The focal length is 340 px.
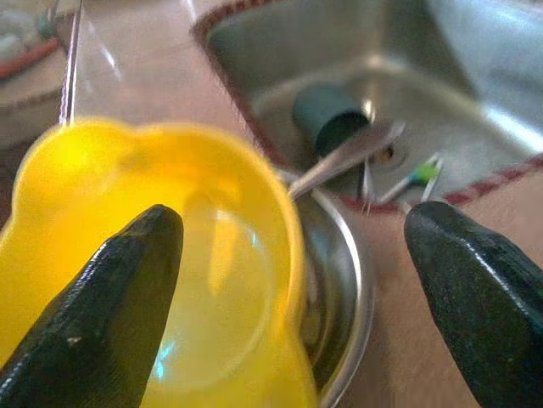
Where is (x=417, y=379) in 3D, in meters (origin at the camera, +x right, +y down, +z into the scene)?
(0.057, 0.071, 0.134)

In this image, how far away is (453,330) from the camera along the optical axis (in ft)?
0.26

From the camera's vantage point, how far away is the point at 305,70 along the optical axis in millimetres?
536

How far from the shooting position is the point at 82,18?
506mm

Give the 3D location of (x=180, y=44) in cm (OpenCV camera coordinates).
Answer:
(-10.3, -17.5, 38.6)

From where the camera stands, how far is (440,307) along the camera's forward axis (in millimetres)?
84

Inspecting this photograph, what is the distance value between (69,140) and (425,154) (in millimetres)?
413

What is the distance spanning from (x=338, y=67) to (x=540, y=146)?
29.9cm

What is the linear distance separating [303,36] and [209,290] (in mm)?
456

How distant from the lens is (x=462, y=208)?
0.18 meters

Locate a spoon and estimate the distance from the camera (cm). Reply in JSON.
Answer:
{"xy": [347, 153], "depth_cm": 16.2}

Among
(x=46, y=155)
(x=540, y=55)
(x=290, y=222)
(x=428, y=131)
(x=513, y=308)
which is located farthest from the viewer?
(x=428, y=131)

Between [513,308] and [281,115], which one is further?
[281,115]

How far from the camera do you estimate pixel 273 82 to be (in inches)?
20.53

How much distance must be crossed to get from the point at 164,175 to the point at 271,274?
6.3cm

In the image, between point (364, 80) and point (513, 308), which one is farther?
point (364, 80)

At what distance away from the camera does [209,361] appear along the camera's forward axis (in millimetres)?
139

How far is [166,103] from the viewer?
304 millimetres
